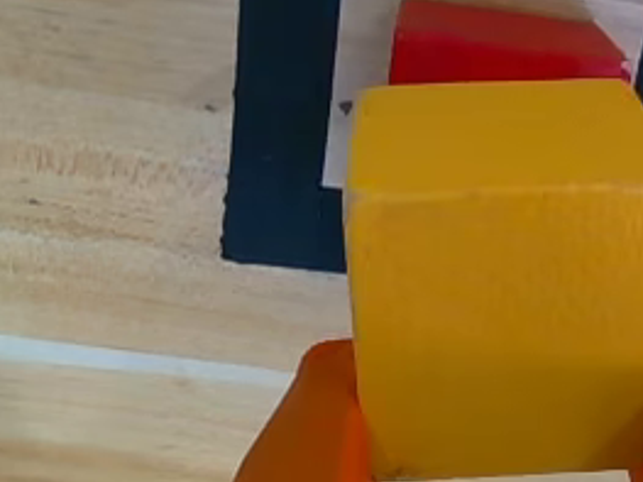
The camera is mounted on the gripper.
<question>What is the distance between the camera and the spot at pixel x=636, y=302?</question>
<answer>11.3 centimeters</answer>
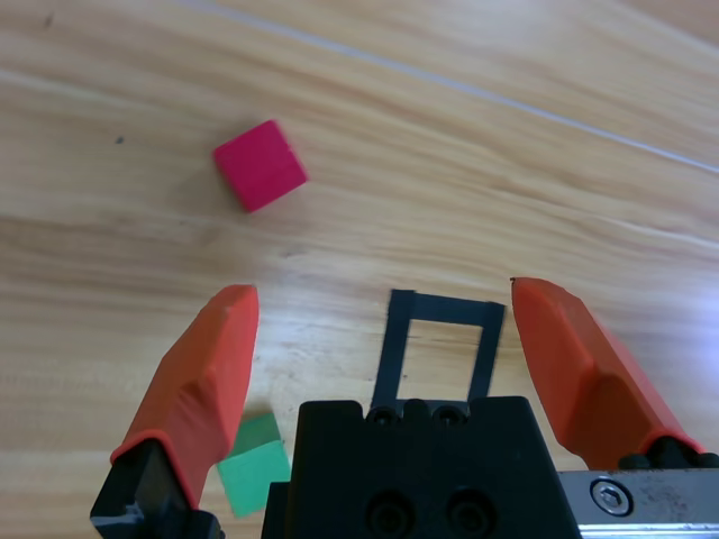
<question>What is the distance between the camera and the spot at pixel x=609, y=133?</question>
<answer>36.7 centimeters</answer>
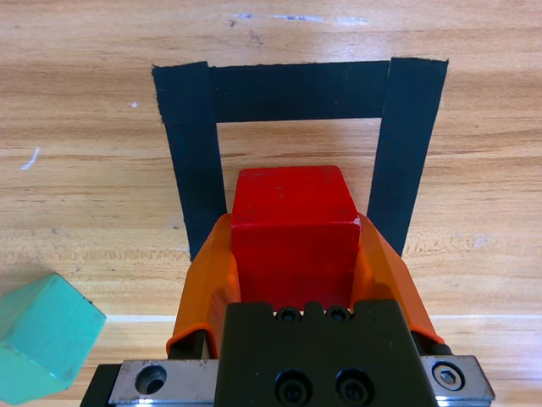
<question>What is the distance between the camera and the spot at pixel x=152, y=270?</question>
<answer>16.9 centimeters</answer>
